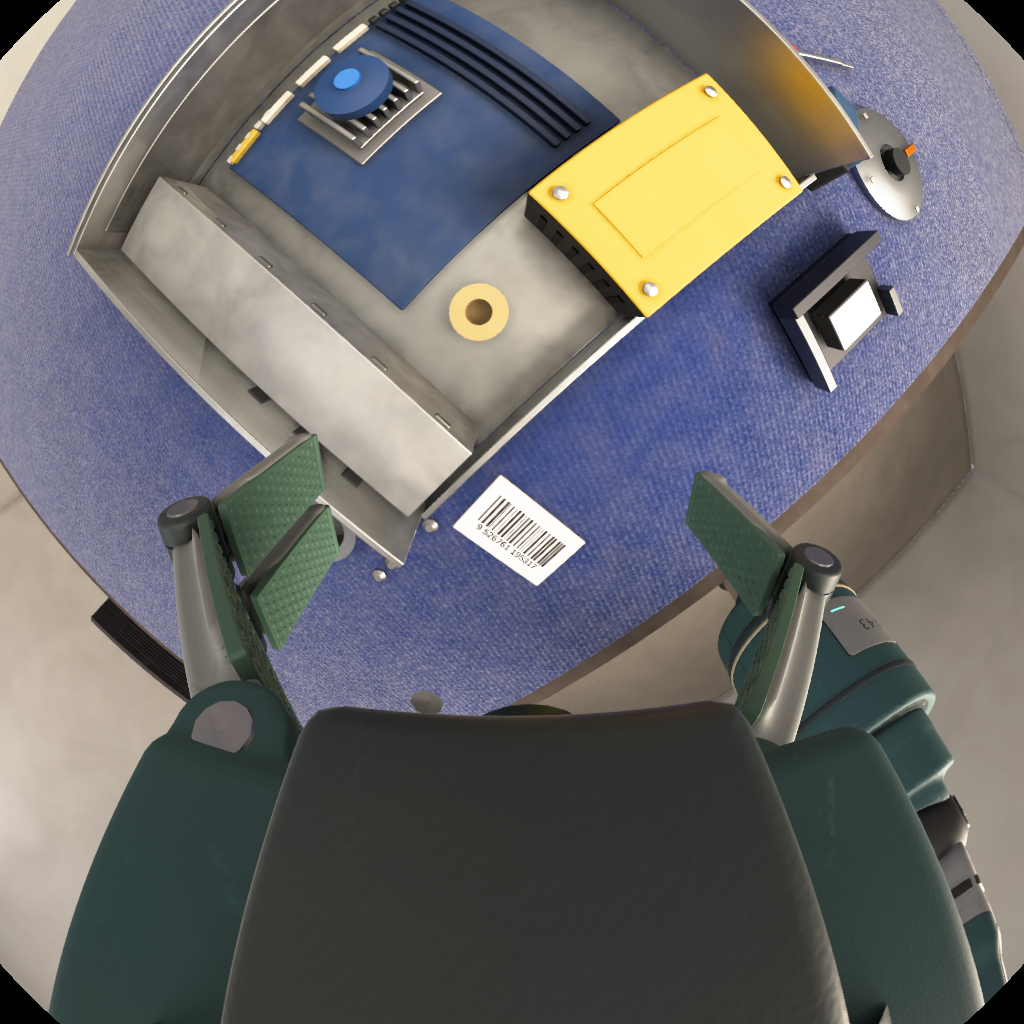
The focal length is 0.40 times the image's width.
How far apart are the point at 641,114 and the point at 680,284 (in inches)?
6.12

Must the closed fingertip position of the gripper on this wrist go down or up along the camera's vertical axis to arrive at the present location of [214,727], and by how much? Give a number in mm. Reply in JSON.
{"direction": "down", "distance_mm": 36}

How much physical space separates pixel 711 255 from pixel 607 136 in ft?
0.426

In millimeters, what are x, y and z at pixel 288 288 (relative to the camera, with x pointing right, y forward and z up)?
(-188, 276, 188)

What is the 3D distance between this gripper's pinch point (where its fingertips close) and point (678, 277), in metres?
0.249

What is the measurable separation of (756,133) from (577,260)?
0.721ft

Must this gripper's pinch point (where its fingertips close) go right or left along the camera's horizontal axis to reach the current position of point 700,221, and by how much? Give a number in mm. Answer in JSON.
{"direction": "right", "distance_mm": 154}

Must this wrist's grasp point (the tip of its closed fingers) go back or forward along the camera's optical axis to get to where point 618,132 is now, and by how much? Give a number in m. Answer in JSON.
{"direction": "forward", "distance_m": 0.043}

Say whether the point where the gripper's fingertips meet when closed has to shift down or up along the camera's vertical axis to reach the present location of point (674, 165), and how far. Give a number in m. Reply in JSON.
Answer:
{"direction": "up", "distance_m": 0.270}

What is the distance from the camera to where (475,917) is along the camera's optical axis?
12mm

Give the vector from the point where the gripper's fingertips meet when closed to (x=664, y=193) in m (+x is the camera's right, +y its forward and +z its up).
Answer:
(0.121, 0.066, 0.245)

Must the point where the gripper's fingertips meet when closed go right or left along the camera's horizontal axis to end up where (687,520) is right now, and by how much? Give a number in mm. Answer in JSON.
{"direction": "right", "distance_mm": 82}

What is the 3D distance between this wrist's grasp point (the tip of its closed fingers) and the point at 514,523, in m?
0.318

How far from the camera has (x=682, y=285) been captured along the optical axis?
0.918ft

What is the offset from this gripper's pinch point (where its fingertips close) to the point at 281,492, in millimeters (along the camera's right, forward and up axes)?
(-83, -42, 0)

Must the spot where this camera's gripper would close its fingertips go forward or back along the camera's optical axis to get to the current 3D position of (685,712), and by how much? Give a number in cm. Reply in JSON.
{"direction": "back", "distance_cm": 15.2}

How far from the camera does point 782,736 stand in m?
0.063

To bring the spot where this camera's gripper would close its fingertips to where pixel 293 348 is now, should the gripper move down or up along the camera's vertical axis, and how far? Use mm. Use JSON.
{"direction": "up", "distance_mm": 133}

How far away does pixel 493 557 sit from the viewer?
52.1cm

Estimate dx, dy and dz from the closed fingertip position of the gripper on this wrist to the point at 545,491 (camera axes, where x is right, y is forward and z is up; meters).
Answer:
(0.040, 0.302, 0.017)
